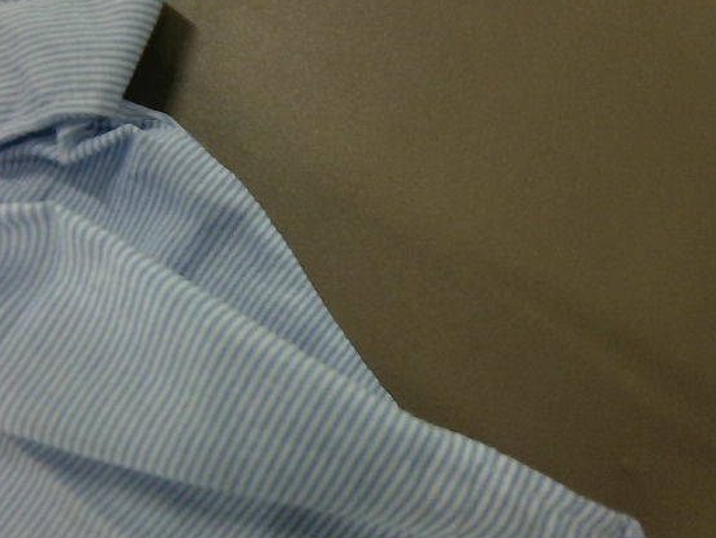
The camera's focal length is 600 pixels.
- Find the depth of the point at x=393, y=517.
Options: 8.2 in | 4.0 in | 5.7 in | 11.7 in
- 5.7 in
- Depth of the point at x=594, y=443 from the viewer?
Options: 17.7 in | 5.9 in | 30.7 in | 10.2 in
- 5.9 in
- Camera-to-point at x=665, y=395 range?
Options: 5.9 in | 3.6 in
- 5.9 in
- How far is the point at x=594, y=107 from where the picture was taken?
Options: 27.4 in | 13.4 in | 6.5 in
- 6.5 in
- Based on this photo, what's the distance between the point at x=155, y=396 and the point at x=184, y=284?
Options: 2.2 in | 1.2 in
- 1.2 in
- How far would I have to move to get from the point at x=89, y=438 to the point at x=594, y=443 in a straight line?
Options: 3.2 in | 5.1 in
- 5.1 in
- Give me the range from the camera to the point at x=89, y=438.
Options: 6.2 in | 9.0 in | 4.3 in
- 6.2 in
